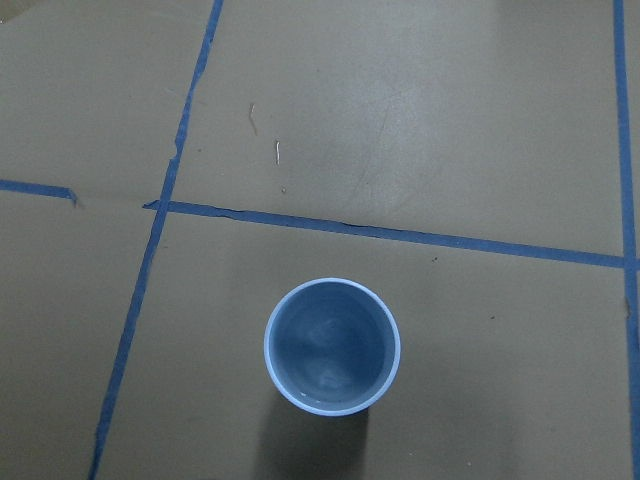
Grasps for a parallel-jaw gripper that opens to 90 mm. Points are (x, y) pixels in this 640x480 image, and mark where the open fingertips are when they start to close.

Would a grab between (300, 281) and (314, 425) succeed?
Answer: Yes

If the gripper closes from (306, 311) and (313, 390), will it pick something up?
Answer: No

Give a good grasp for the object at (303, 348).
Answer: [[261, 333], [399, 321]]

